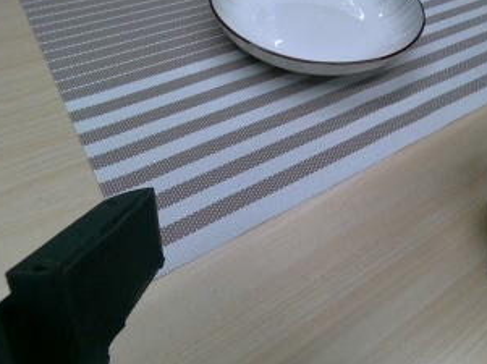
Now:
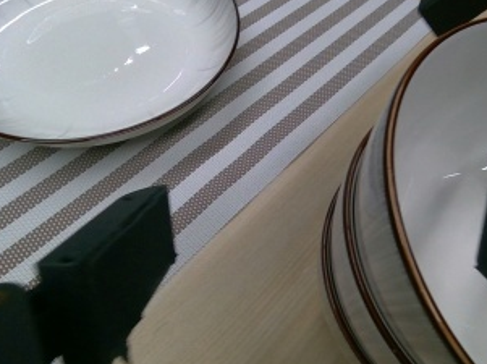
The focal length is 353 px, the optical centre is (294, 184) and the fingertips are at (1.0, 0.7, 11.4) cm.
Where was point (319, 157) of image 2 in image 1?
[472, 125]
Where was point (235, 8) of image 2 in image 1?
[421, 7]
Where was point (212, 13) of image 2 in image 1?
[397, 10]
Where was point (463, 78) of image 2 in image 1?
out of view
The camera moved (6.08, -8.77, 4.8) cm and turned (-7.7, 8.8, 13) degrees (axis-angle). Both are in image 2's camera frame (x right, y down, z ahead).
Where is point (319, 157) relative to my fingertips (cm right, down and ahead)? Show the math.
Same point in image 1: (472, 125)
Lens distortion: small
Corrected for the turn = (472, 125) rotated by (7.7, -8.8, -13) degrees = (392, 48)
Disparity in y = 48 - 157 = -109 px
Pixels from centre = 48 - 184 = -136 px
Depth = (focal length * move down - pixels from centre * move ahead) / disparity = (353 * (-8.77) - (-136) * 4.8) / (-109) = (-3095.81 - (-652.8)) / (-109) = -2443.01 / (-109) = 22.4 cm
Right of the camera = (x - centre x) * depth / focal length = (319 - 294) * 22.4 / 353 = 1.6 cm
Down from the camera = (y - centre y) * depth / focal length = (157 - 184) * 22.4 / 353 = -1.7 cm
Offset = (right, down, depth) - fingertips = (1.6, -1.7, 22.4) - (1.0, 0.7, 11.4) = (0.6, -2.4, 11.0) cm
Would closing now pinch that exact spot? no
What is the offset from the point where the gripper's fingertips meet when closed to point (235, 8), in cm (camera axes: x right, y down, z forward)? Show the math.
Same point in image 1: (421, 7)
Lens distortion: small
Corrected for the turn = (421, 7) rotated by (7.7, -8.8, -13) degrees = (321, -69)
Disparity in x = 321 - 235 = 86 px
Pixels from centre = 321 - 294 = 27 px
Depth = (focal length * move right - pixels from centre * move ahead) / disparity = (353 * 6.08 - 27 * 4.8) / 86 = (2146.24 - 129.6) / 86 = 2016.64 / 86 = 23.4 cm
Right of the camera = (x - centre x) * depth / focal length = (235 - 294) * 23.4 / 353 = -3.9 cm
Down from the camera = (y - centre y) * depth / focal length = (8 - 184) * 23.4 / 353 = -11.7 cm
Offset = (right, down, depth) - fingertips = (-3.9, -11.7, 23.4) - (1.0, 0.7, 11.4) = (-4.9, -12.4, 12.0) cm
Would closing now pinch that exact spot? no
